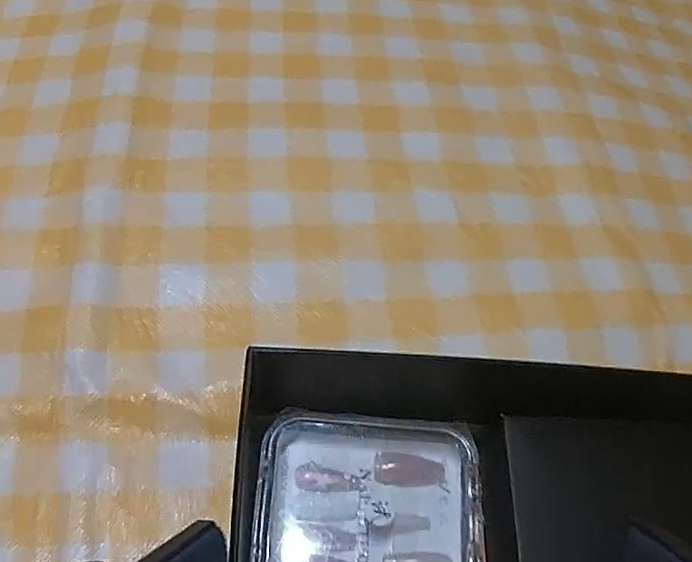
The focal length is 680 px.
measured depth of the nail case at (370, 533) = 0.21 meters
pixel (459, 39) camera depth = 0.39 meters
depth of pixel (148, 500) = 0.23 meters
pixel (536, 406) vs pixel (260, 40) nearer = pixel (536, 406)
the nail case at (370, 533) distance from pixel (293, 12) = 0.30 meters
depth of pixel (276, 468) = 0.22 meters
